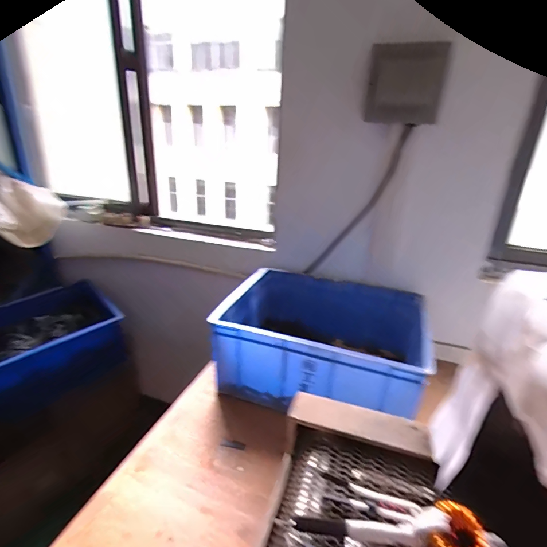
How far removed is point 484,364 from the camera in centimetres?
45.6

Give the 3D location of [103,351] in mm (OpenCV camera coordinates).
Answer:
(-822, 378, 1680)

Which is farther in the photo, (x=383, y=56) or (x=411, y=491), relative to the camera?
(x=383, y=56)

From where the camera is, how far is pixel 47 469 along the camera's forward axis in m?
1.589

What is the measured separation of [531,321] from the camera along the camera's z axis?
338mm

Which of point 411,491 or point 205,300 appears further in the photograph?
point 205,300

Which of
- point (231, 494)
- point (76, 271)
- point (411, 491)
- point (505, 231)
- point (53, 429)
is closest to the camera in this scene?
point (411, 491)

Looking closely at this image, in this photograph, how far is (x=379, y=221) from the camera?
1079 mm

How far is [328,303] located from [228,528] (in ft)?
2.180

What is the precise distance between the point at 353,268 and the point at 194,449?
72.6 cm

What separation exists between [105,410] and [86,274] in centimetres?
78.5

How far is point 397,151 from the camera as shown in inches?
39.05

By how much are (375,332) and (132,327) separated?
113.6 cm

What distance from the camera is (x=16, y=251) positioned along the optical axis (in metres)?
1.215

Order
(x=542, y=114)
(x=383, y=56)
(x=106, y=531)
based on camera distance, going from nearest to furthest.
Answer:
1. (x=106, y=531)
2. (x=383, y=56)
3. (x=542, y=114)

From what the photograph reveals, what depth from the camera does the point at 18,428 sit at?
1555mm

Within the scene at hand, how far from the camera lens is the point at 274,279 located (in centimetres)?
116.9

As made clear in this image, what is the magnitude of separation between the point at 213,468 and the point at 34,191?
108.6 centimetres

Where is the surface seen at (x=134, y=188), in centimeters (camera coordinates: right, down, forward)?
(-72.5, -44.1, 181.3)

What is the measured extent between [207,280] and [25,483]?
1.178 metres

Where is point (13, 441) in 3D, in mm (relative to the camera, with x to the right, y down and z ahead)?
(-1147, 742, 1533)

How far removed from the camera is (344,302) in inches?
44.35
